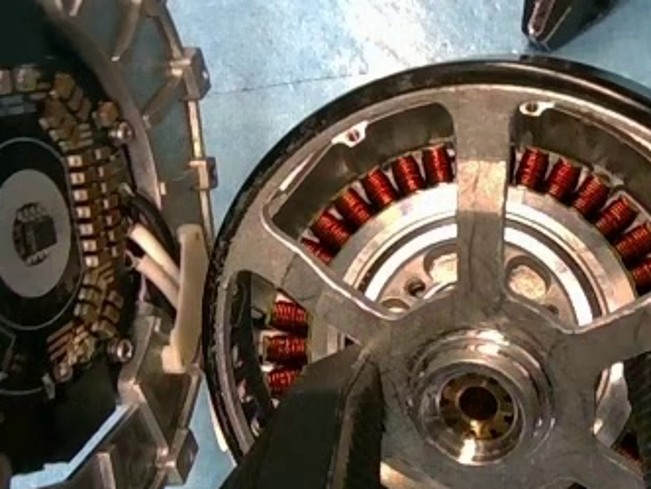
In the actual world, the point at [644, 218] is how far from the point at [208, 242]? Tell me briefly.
Straight-line distance, the point at [644, 218] to the point at [208, 242]: 7.0 centimeters.

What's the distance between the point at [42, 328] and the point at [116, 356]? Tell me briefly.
Between the point at [42, 328] and the point at [116, 356], the distance is 1.4 centimeters.

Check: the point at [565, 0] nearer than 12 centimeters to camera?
no

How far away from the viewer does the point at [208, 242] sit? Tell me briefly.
From the lens, the point at [208, 242] is about 13.0 centimeters away.

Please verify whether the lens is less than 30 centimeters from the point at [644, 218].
yes

